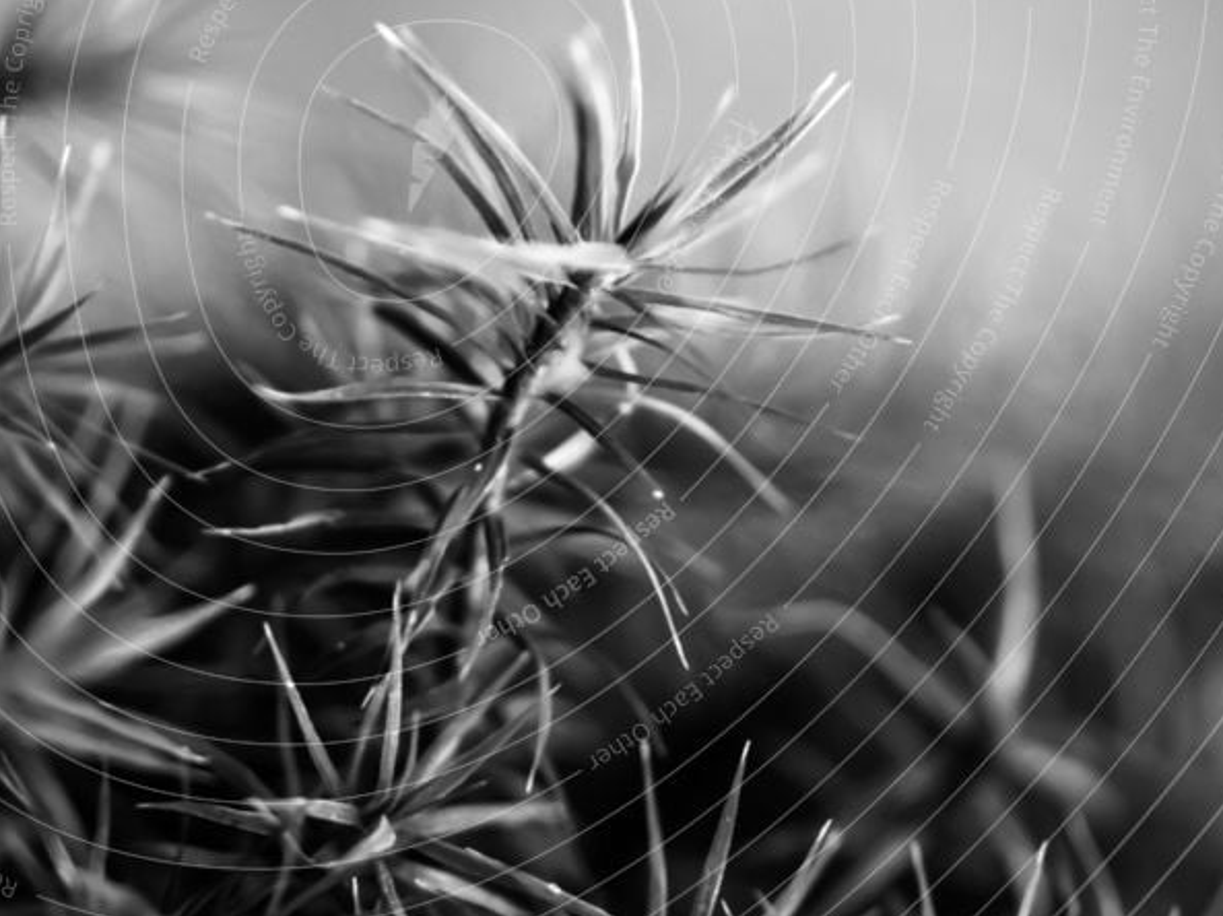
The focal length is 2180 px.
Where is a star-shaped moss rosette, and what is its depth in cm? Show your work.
Location: (543, 310)
Edges: (407, 589), (828, 81)
Span in the image = √((828 − 407)² + (589 − 81)²) = 660 px
Physical span ≈ 1.7 cm
Distance from the camera = focal length × physical span ÷ span in the image = 2180 × 1.7 ÷ 660 = 5.6 cm
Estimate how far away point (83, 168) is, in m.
0.057
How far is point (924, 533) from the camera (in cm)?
5.8
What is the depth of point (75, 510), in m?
0.057
